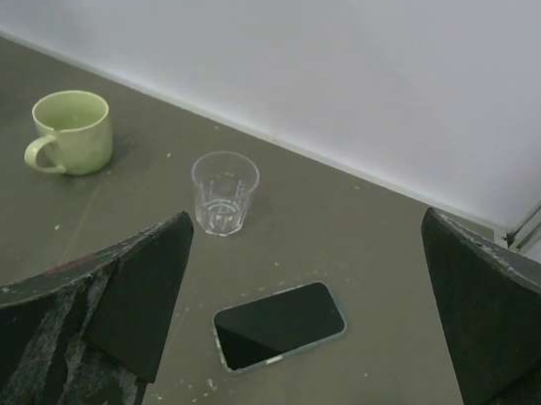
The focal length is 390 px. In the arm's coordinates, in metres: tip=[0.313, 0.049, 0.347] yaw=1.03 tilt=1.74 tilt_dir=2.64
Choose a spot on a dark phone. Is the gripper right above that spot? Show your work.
Dark phone: pixel (293, 319)
Going straight down, the gripper lands: below the image
Offset right in the image ≈ 0.058 m
Offset up in the image ≈ 0.136 m
Image right, in the arm's axes = (cos(yaw), sin(yaw)) = (cos(1.03), sin(1.03)) = (0.515, 0.857)
Image up, in the arm's axes = (-sin(yaw), cos(yaw)) = (-0.857, 0.515)
Move = offset right × image right + offset up × image up = 0.058 × (0.515, 0.857) + 0.136 × (-0.857, 0.515) = (-0.087, 0.120) m
Target = tip + move = (0.313, 0.049) + (-0.087, 0.120) = (0.226, 0.169) m
Distance to move = √((-0.087)² + 0.120²) = 0.148 m
Lined up (within 0.02 m)? 0.148 ≥ 0.02, so no
